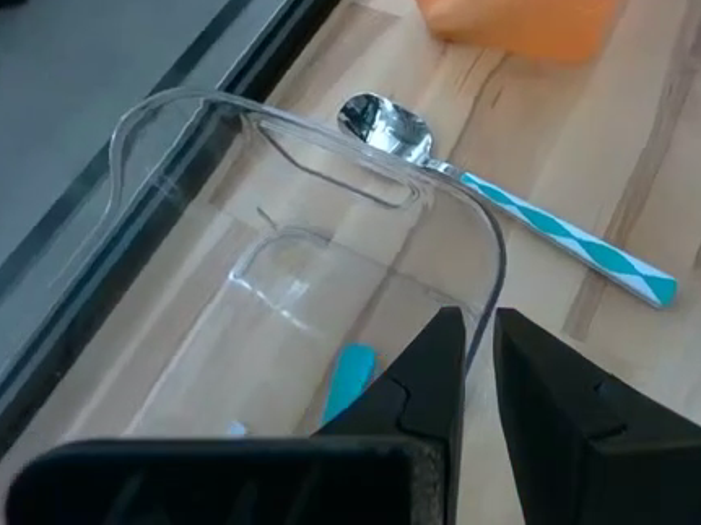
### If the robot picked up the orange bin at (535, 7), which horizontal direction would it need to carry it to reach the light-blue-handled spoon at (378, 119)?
left

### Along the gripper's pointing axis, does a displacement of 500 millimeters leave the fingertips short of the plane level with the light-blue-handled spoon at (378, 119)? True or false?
false

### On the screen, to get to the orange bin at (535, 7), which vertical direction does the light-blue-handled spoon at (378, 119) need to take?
up

